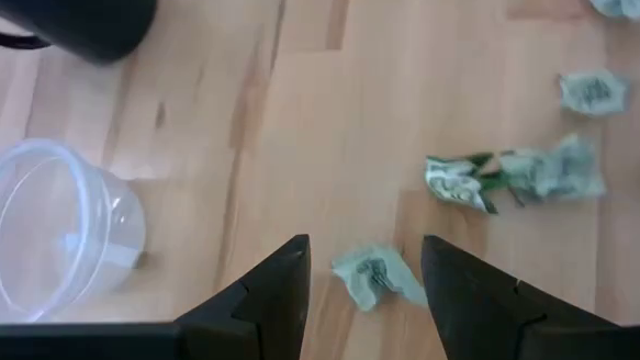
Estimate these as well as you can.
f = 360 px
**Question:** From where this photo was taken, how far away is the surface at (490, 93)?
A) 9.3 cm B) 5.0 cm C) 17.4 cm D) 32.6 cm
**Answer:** C

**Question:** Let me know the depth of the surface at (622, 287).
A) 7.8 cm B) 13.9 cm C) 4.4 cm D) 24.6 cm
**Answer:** B

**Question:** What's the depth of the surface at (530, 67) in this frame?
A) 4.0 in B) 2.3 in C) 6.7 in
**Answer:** C

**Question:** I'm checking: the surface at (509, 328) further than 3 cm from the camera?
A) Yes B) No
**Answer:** A

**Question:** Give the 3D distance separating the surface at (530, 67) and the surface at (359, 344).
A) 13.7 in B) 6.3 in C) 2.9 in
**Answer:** B

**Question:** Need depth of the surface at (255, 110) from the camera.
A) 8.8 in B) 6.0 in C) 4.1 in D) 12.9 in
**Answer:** A

